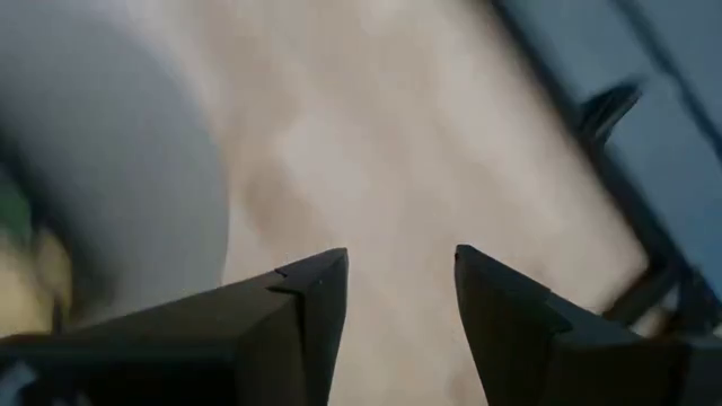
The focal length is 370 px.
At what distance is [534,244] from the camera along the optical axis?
35.1 cm

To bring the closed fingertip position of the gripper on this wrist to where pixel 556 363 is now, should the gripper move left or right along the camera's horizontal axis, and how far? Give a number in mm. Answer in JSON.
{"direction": "right", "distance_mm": 21}

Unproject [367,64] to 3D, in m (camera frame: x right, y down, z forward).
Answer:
(0.006, -0.125, 0.333)

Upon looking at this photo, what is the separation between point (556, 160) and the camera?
0.36 meters

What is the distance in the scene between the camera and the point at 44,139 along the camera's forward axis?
10.91 inches

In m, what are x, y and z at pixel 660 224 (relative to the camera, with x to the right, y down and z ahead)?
(0.294, 0.022, 0.353)

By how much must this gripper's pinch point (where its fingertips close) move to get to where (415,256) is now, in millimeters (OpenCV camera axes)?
(39, 30, 218)

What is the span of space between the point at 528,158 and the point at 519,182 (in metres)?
0.03

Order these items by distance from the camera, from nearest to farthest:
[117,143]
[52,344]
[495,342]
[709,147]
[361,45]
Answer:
1. [52,344]
2. [495,342]
3. [117,143]
4. [361,45]
5. [709,147]

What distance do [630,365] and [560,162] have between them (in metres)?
0.36

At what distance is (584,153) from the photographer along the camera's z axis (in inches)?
14.30

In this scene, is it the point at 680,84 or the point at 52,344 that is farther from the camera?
the point at 680,84

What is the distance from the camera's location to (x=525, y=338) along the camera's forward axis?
67 mm

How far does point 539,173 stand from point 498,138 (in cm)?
5.5

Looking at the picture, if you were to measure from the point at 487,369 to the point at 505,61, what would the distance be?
35.1 cm

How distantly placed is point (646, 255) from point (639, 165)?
93 mm

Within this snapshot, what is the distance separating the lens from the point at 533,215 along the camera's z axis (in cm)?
35.3

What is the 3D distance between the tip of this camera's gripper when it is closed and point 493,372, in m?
0.04

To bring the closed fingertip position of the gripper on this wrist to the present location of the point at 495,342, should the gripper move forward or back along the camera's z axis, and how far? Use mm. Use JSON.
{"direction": "back", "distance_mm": 31}

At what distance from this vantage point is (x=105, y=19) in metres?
0.29

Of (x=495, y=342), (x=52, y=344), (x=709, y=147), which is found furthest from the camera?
(x=709, y=147)

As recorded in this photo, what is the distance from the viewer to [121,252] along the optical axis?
28.1cm

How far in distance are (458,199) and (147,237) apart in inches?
10.49

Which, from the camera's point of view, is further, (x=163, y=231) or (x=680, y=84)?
(x=680, y=84)

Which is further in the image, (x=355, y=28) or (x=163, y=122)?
(x=355, y=28)

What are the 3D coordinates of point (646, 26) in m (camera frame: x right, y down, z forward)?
(0.329, -0.202, 0.415)

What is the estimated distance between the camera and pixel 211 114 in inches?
11.91
